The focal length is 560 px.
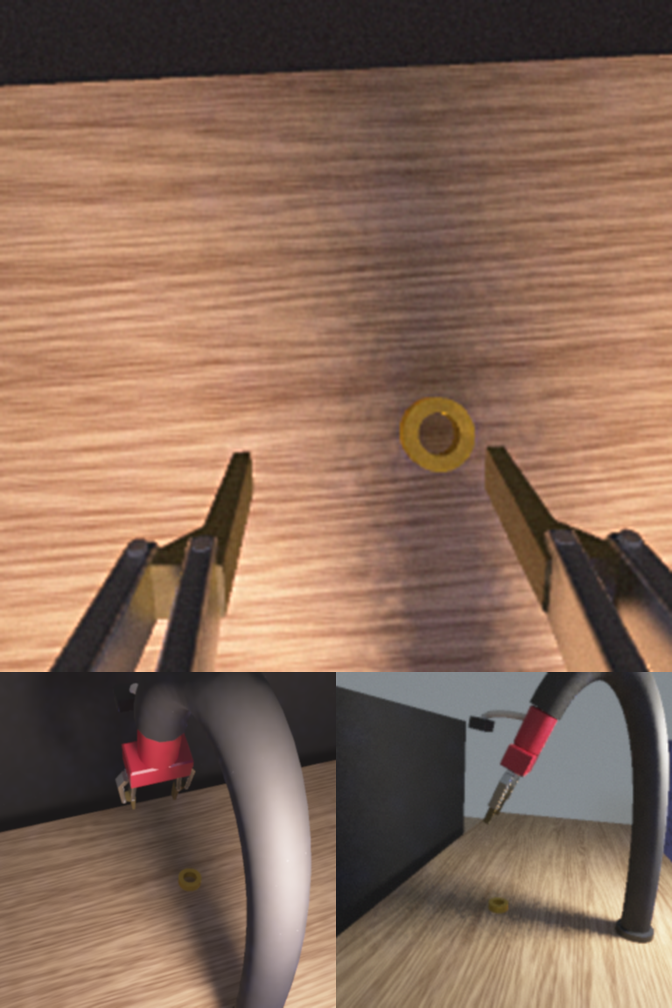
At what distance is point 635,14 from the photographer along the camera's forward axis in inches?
29.03

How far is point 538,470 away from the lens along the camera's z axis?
0.452m

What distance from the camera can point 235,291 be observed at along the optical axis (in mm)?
450

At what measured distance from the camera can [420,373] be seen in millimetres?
453

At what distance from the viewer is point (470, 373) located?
1.496ft

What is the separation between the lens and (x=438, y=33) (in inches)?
29.27

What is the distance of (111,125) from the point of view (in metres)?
0.456
